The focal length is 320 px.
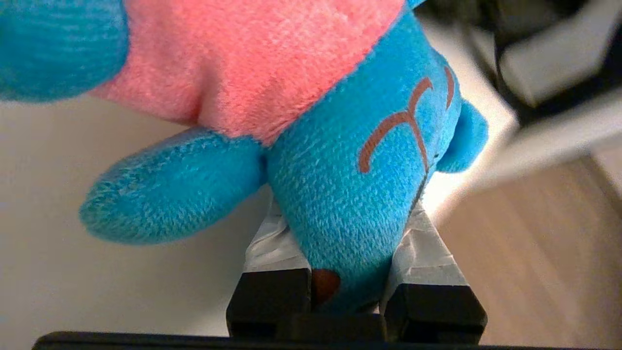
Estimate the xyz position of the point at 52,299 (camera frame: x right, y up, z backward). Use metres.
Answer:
(-0.090, -0.042, -0.107)

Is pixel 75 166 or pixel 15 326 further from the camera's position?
pixel 75 166

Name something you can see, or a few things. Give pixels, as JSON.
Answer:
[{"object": "pink tummy", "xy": [311, 96]}]

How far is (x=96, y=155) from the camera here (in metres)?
0.130

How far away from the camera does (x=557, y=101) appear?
349mm

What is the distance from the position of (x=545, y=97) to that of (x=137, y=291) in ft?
1.403

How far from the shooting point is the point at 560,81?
338mm

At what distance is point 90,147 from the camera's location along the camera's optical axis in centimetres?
13.0

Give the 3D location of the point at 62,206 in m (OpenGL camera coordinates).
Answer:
(-0.095, -0.011, -0.118)

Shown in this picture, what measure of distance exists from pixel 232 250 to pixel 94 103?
0.292 feet

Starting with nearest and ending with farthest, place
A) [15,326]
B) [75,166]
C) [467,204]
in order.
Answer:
[15,326]
[75,166]
[467,204]

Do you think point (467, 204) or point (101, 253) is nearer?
point (101, 253)

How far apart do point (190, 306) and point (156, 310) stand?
0.041 feet

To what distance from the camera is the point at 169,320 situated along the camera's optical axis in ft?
0.399

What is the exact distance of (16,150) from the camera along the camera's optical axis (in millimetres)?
117

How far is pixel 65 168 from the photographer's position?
0.123 metres

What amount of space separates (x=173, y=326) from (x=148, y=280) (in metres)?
0.020

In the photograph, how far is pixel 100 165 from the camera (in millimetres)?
130
